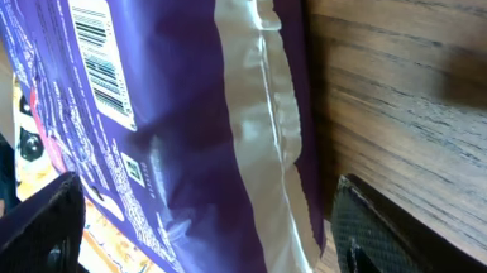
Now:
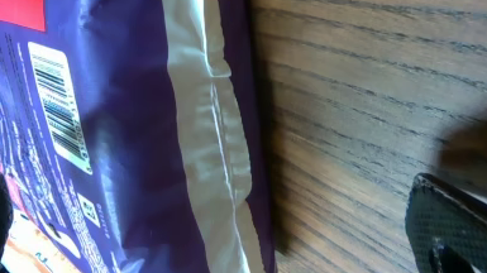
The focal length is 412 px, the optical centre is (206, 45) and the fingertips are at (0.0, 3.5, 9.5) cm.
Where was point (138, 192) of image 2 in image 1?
[184, 149]
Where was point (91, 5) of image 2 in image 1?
out of view
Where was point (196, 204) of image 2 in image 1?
[243, 165]
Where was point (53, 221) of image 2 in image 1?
[96, 184]
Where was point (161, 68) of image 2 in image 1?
[208, 17]
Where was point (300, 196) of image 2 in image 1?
[351, 160]
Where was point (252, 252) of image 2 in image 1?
[301, 217]
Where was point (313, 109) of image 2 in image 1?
[369, 66]
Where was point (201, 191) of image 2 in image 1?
[249, 152]
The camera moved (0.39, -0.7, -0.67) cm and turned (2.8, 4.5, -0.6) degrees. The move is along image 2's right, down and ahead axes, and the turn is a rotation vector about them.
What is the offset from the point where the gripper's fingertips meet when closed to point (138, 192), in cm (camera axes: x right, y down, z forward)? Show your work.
In image 1: (184, 149)
Lens distortion: small
Without the rotation = (184, 149) rotated by (-2.8, -4.5, 0.6) degrees = (150, 171)
Shift in y = 171 - 192 = -21 px
Pixels from centre = 171 - 45 = 126 px
Depth = (focal length * move down - pixels from centre * move ahead) / shift = (412 * (-0.7) - 126 * (-0.67)) / (-21) = (-288.4 - (-84.42)) / (-21) = -203.98 / (-21) = 9.7 cm
Right of the camera = (x - centre x) * depth / focal length = (138 - 206) * 9.7 / 412 = -1.6 cm
Down from the camera = (y - centre y) * depth / focal length = (192 - 45) * 9.7 / 412 = 3.5 cm
Offset = (right, down, depth) - fingertips = (-1.6, 3.5, 9.7) - (0.0, 3.5, 9.5) = (-1.6, 0.0, 0.2) cm
Would the fingertips close on that exact spot? yes
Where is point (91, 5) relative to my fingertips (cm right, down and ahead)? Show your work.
In image 1: out of view, so can't triangulate
Estimated depth: about 8.4 cm
Right of the camera = (x - centre x) * depth / focal length = (91 - 206) * 8.4 / 412 = -2.3 cm
Down from the camera = (y - centre y) * depth / focal length = (5 - 45) * 8.4 / 412 = -0.8 cm
Offset = (right, down, depth) - fingertips = (-2.3, -0.8, 8.4) - (0.0, 3.5, 9.5) = (-2.3, -4.3, -1.1) cm
Would the fingertips close on that exact spot? no
